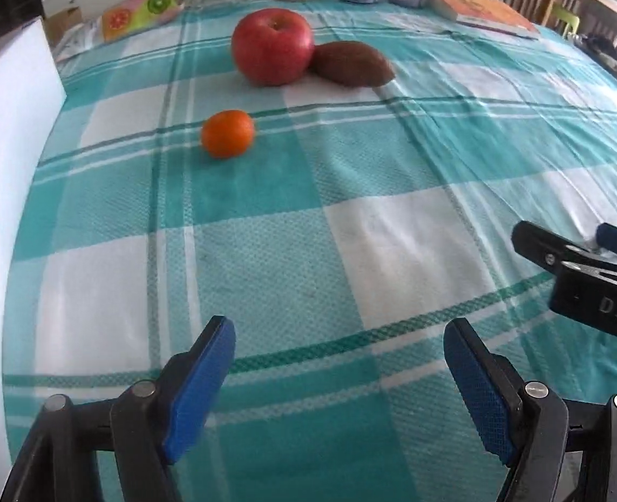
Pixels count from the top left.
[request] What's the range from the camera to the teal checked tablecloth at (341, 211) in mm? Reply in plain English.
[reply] Approximately 183 mm.
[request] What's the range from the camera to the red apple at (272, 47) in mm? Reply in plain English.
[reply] Approximately 212 mm.
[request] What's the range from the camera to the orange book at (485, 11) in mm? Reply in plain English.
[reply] Approximately 397 mm.
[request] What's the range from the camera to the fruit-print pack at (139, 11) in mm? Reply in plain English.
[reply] Approximately 321 mm.
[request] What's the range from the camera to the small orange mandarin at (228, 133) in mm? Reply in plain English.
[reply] Approximately 188 mm.
